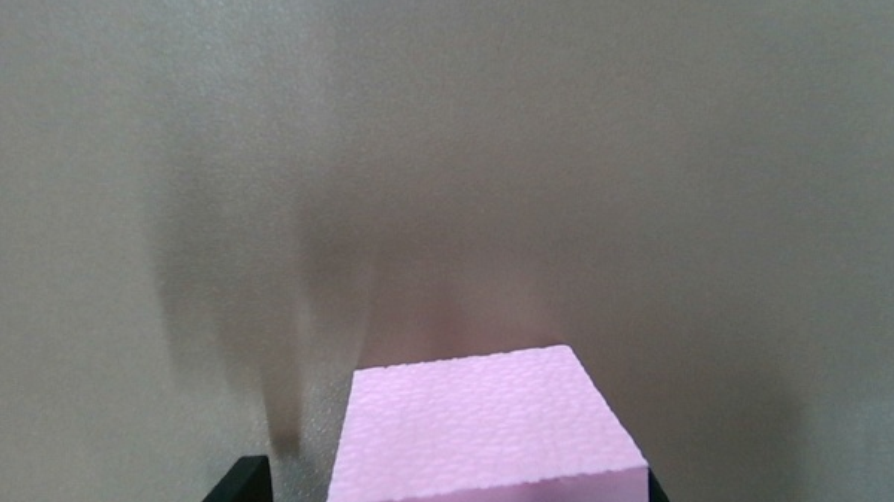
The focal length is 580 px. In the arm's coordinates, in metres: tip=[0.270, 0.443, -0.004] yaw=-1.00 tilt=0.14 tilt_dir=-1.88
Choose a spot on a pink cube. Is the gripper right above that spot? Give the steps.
Pink cube: pixel (484, 490)
Spot straight below the gripper: (442, 457)
Error right in the picture ≈ 0.006 m
Error up in the picture ≈ 0.031 m (as if seen from straight overhead; perspective puts the point's pixel below the landing spot)
Picture right, in the arm's axes = (cos(yaw), sin(yaw)) = (cos(-1.00), sin(-1.00)) = (0.540, -0.841)
Picture up, in the arm's axes = (-sin(yaw), cos(yaw)) = (0.841, 0.540)
Move = error right · picture right + error up · picture up = 0.006 · (0.540, -0.841) + 0.031 · (0.841, 0.540) = (0.029, 0.012) m
Target = tip + move = (0.270, 0.443) + (0.029, 0.012) = (0.299, 0.455) m
Distance to move = √(0.029² + 0.012²) = 0.031 m
Lined up (within 0.02 m)? 0.031 ≥ 0.02, so no
